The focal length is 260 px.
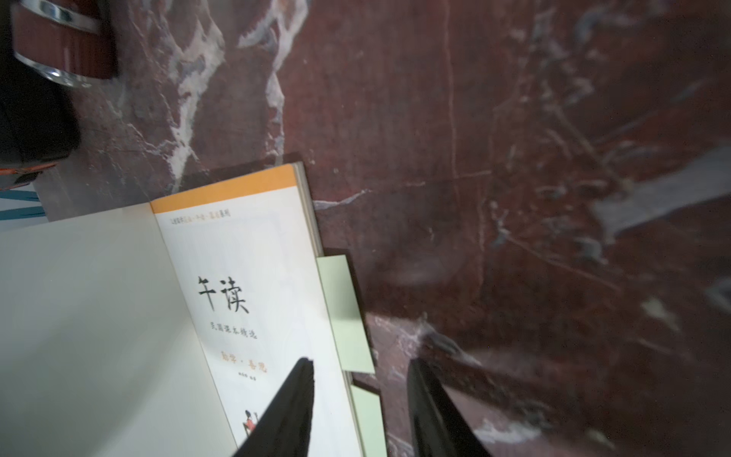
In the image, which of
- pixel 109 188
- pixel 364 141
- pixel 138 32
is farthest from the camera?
pixel 109 188

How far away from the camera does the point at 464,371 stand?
0.293ft

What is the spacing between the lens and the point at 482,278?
7.7 centimetres

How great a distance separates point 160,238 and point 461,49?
0.715 ft

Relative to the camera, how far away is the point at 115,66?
0.163 meters

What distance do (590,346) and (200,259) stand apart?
7.47 inches

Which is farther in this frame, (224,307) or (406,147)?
(224,307)

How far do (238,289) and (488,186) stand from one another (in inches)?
5.48

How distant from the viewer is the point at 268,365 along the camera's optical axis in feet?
0.510

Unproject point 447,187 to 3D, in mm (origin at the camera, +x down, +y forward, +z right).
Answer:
(-10, 76, 26)

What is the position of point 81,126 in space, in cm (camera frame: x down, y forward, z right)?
(-8.2, 23.1, -25.1)

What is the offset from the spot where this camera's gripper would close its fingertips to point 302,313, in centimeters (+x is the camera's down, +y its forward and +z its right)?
(-1.1, 2.8, -2.8)

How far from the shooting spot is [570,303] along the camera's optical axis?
6.7cm

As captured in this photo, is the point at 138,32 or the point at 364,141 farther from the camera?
the point at 138,32

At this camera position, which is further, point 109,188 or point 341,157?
point 109,188

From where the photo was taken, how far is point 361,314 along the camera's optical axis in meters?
0.109

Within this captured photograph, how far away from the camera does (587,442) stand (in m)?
0.074

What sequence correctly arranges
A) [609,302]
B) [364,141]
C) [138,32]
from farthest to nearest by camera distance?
[138,32]
[364,141]
[609,302]

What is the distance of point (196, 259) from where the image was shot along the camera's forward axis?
0.546 ft

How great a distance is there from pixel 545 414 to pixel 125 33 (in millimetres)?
258

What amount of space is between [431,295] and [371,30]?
80mm

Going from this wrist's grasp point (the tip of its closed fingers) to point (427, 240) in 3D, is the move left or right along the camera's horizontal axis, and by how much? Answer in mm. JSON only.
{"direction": "right", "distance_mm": 21}

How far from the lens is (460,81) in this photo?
2.62 inches

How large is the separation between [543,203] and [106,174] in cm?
32.3

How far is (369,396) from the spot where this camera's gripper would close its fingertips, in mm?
33

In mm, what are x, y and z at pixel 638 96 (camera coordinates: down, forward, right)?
(-24, 51, 56)

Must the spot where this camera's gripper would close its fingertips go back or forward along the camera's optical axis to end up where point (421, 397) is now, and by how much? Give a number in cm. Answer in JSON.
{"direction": "back", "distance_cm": 1.8}
